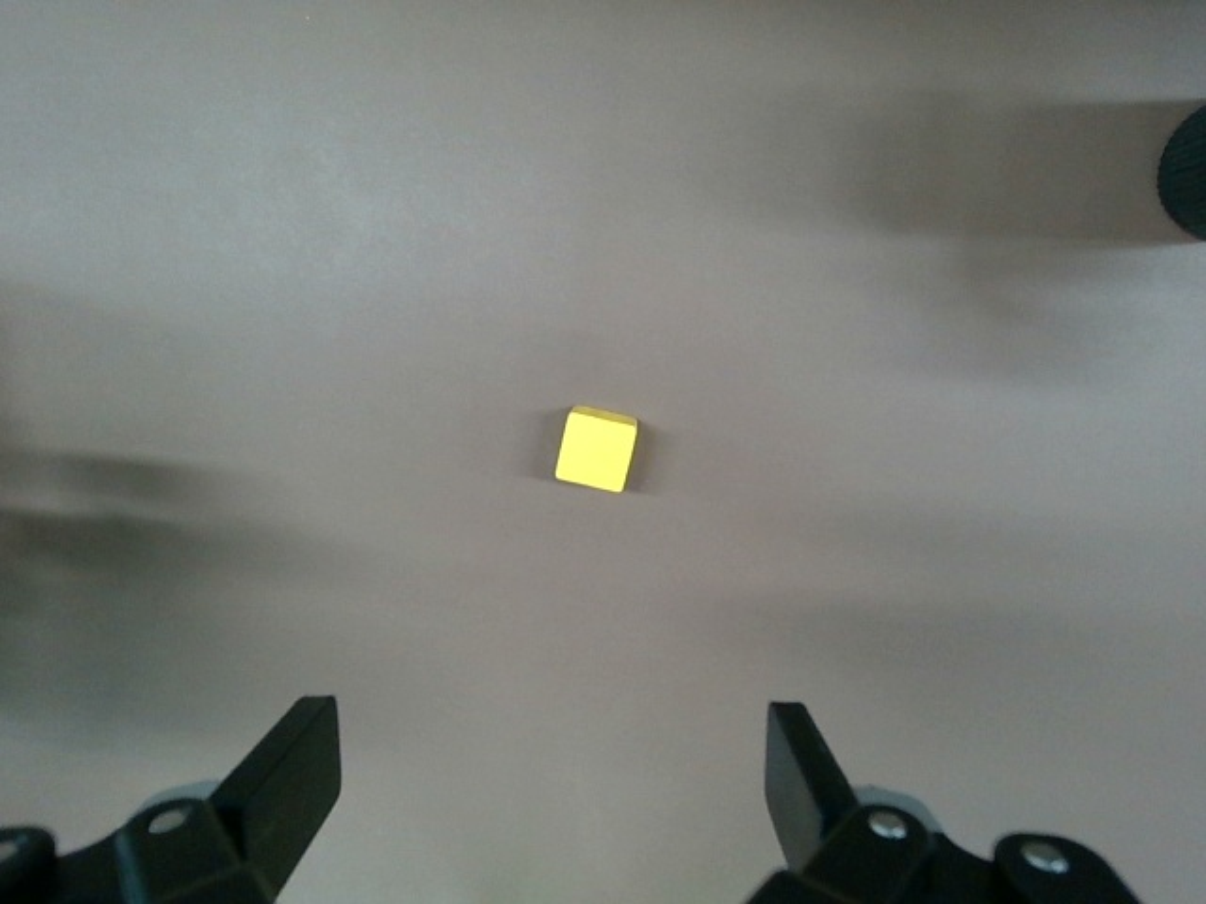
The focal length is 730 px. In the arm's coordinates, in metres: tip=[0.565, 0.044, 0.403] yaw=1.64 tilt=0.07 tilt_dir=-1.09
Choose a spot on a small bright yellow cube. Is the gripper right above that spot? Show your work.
Small bright yellow cube: at (600, 437)
Spot straight below the gripper: (620, 465)
Error right in the image ~ -0.014 m
Error up in the image ~ 0.021 m
Image right, in the arm's axes = (cos(yaw), sin(yaw)) = (cos(1.64), sin(1.64)) = (-0.069, 0.998)
Image up, in the arm's axes = (-sin(yaw), cos(yaw)) = (-0.998, -0.069)
Move = error right * image right + error up * image up = -0.014 * (-0.069, 0.998) + 0.021 * (-0.998, -0.069) = (-0.020, -0.015) m
Target = tip + move = (0.565, 0.044) + (-0.020, -0.015) = (0.545, 0.029) m
Distance to move = sqrt((-0.020)**2 + (-0.015)**2) = 0.025 m
Lined up (within 0.02 m)? 0.025 >= 0.02, so no
